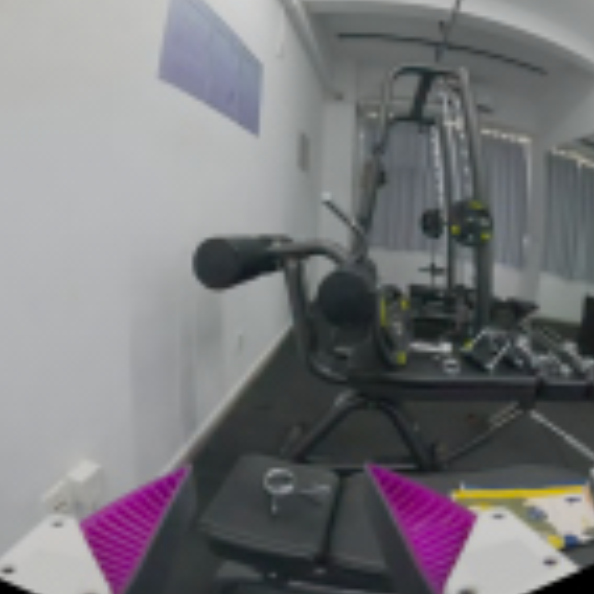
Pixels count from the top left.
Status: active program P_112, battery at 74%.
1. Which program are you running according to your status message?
The active program is P_112.
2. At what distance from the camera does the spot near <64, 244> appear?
70.9 cm
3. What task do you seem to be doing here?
Picking up the small ring-shaped metal object
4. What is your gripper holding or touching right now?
Your gripper appears to be open and isn't holding anything.
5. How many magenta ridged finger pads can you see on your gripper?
Two
